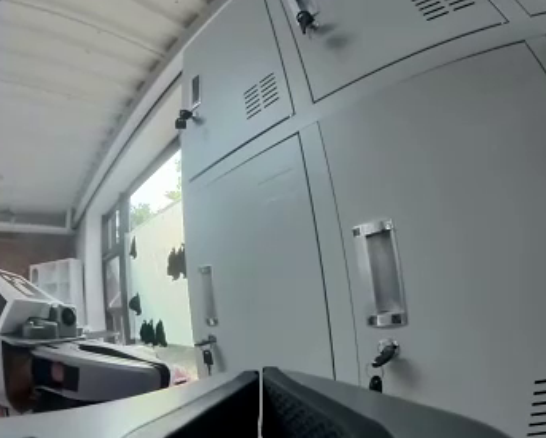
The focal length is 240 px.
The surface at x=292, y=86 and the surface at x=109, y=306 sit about 3.61 meters from each other.
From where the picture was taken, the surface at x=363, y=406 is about 0.06 meters away.
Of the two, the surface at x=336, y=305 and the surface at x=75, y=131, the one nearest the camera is the surface at x=336, y=305.
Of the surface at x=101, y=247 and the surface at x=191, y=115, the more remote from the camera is the surface at x=101, y=247.
